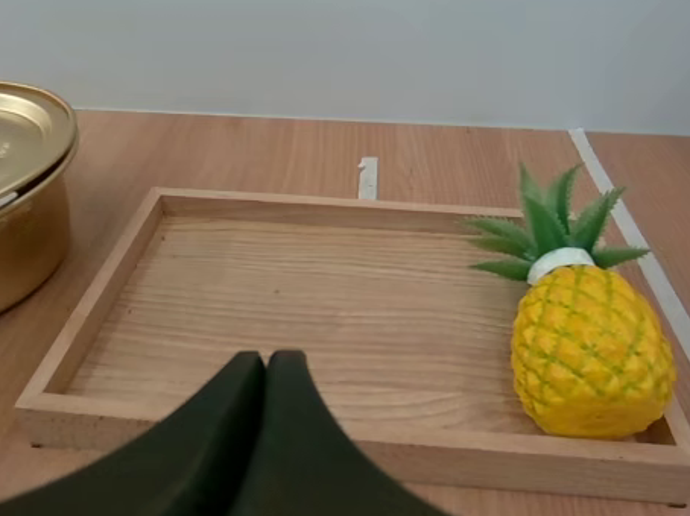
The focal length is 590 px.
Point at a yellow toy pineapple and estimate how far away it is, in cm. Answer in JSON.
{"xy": [590, 348], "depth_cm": 20.8}
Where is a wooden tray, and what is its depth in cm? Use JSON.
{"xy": [363, 286], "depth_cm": 31.0}
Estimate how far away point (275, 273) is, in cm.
31.7
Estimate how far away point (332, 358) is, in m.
0.270
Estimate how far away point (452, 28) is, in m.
0.434
